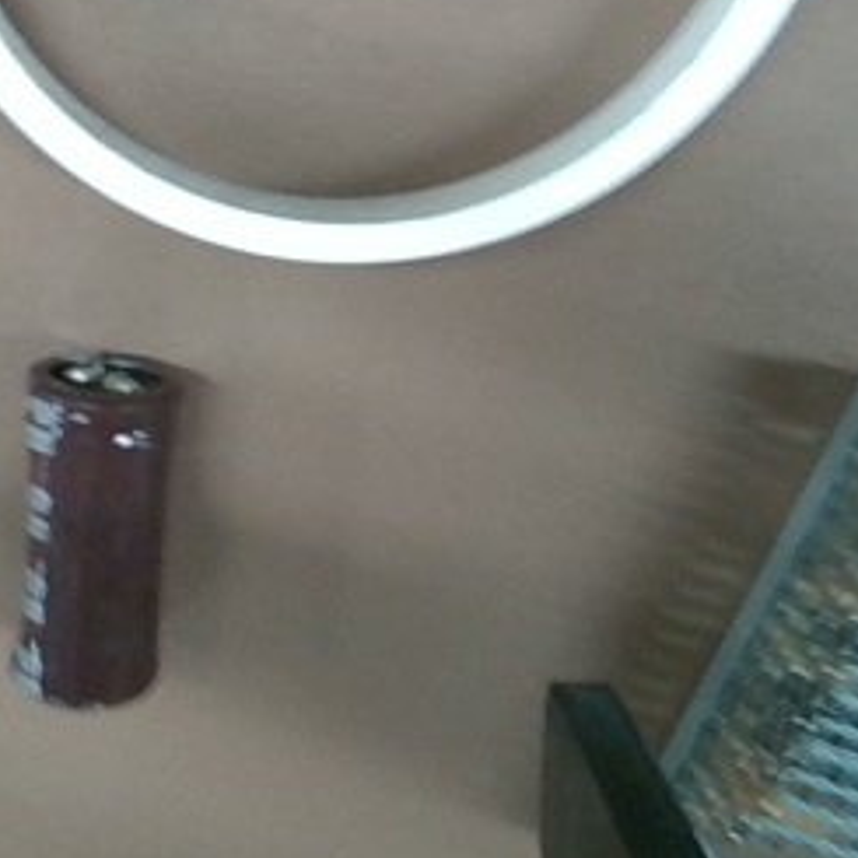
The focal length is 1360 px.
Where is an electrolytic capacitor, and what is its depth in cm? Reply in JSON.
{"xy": [92, 523], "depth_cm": 24.6}
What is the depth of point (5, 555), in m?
0.277
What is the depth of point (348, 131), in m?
0.255
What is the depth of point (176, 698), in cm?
28.2
